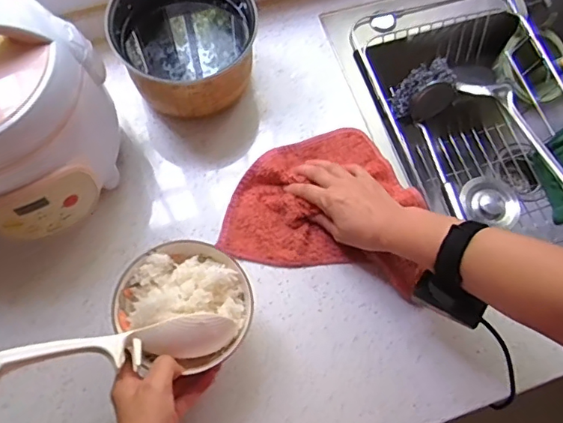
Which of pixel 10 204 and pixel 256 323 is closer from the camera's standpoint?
pixel 10 204

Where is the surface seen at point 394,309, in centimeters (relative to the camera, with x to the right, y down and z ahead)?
(13.0, 11.2, 58.7)

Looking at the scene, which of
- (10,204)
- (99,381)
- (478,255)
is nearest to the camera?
(478,255)

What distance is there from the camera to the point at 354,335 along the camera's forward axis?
57.6cm

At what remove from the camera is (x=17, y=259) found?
0.60 metres

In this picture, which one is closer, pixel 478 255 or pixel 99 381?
pixel 478 255

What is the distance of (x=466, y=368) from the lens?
22.01 inches

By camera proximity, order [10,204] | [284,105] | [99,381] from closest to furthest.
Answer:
[10,204], [99,381], [284,105]

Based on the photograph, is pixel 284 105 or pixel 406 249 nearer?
pixel 406 249

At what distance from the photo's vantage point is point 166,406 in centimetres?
41.5

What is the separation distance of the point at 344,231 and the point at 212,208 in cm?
16.4

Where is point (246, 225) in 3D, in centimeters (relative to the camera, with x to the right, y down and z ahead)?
(-4.0, 1.6, 60.8)

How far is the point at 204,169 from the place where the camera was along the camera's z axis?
24.99 inches

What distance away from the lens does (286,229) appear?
0.61m

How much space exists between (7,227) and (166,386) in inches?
9.08

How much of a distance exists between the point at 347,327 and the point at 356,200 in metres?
0.14

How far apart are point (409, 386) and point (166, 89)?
42.1 cm

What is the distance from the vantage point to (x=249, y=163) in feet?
2.05

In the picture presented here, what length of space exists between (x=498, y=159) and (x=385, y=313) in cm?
33.7

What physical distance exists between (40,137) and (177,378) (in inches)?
10.11

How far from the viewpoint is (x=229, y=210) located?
2.027 ft

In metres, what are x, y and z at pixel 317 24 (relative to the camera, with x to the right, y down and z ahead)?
(0.051, -0.265, 0.736)

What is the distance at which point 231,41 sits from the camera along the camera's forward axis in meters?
0.65
